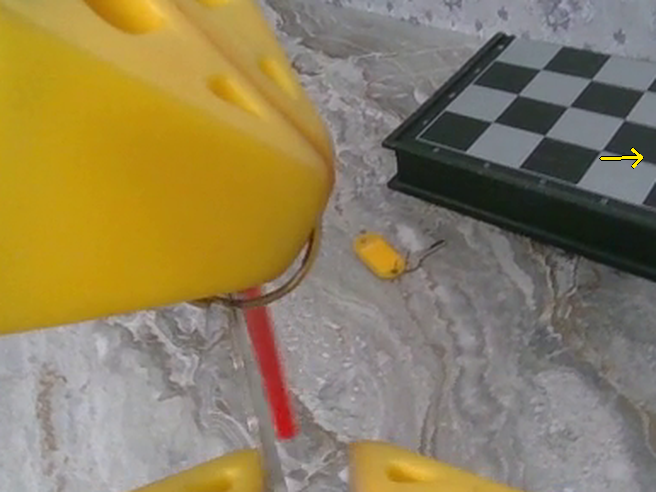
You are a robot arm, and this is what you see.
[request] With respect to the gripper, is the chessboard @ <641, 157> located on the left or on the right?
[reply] right
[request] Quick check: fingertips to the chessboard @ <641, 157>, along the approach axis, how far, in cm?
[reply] about 33.7 cm
